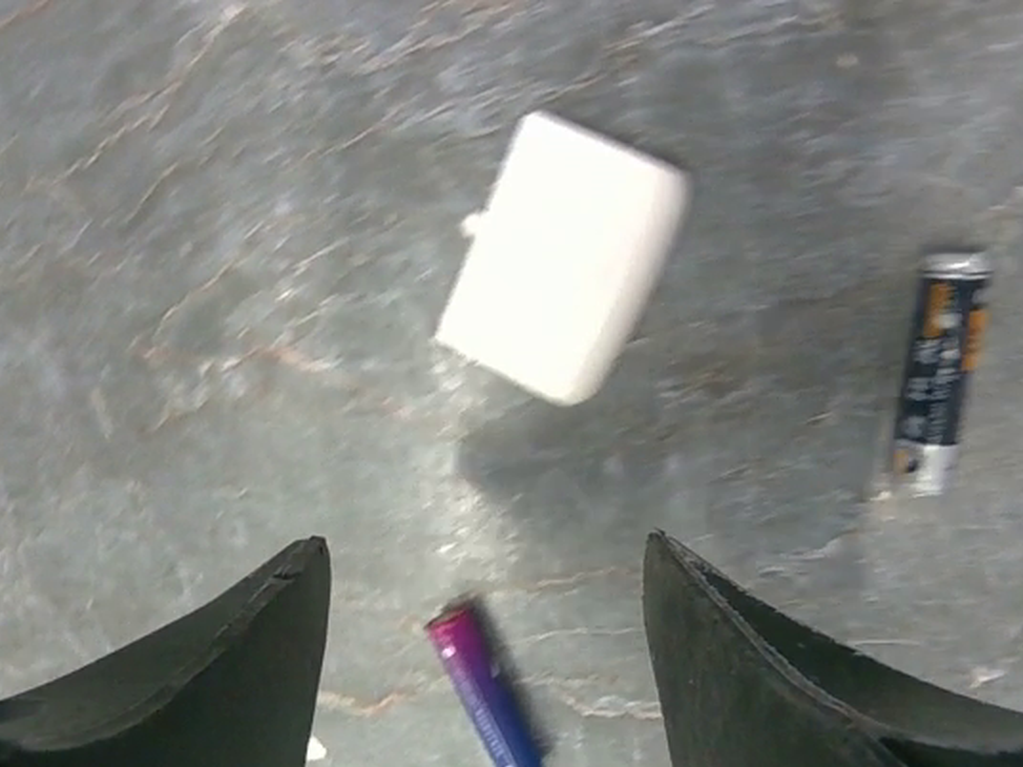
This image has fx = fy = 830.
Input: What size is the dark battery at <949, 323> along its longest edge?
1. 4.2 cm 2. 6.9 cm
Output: 1. 4.2 cm
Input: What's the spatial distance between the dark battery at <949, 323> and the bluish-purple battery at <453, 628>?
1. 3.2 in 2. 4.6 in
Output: 2. 4.6 in
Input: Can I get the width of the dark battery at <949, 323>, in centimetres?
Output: 1.0 cm.
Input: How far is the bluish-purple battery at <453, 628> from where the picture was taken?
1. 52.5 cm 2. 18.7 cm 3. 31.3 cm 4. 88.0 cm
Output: 2. 18.7 cm
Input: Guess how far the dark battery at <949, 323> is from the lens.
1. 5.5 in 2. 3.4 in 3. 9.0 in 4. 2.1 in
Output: 1. 5.5 in
